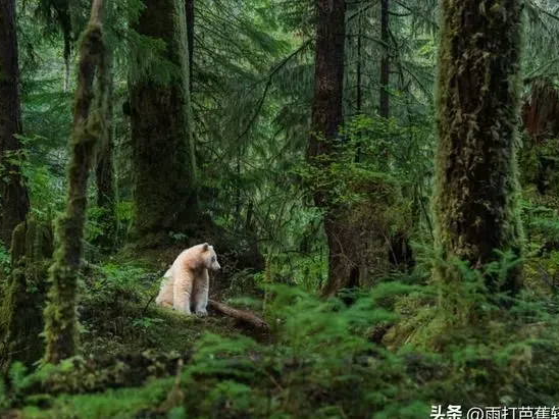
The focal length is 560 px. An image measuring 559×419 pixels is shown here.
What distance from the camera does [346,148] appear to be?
9.45 metres

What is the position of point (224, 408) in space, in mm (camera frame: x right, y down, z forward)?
(-236, 859, 2408)

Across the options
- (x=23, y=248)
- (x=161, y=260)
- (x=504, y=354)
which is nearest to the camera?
(x=504, y=354)

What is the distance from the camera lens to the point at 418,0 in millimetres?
15685

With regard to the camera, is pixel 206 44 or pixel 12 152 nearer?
pixel 12 152

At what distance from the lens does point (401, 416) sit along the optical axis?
8.18 feet

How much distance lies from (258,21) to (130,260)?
13.0 metres

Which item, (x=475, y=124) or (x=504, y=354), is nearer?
(x=504, y=354)

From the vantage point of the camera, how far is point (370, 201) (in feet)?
26.2

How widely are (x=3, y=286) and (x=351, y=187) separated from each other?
4.66 m

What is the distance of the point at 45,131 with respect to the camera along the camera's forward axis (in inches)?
599

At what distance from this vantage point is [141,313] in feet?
23.4

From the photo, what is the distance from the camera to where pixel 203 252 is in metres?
8.94

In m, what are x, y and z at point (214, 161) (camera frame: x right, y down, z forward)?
(-1.60, -1.19, 13.78)

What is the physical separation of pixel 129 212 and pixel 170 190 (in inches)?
159

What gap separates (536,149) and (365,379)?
25.1 feet

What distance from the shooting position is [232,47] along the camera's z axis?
17004 mm

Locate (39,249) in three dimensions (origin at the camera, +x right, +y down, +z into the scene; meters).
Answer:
(-2.26, 0.37, 5.27)

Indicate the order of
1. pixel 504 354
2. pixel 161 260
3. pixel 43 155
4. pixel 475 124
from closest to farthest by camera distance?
pixel 504 354, pixel 475 124, pixel 161 260, pixel 43 155

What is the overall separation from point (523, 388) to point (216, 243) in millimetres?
9050

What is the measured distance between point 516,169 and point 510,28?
1048 millimetres

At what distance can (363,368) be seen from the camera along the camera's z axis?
2.72 metres

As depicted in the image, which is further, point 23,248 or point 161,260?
point 161,260
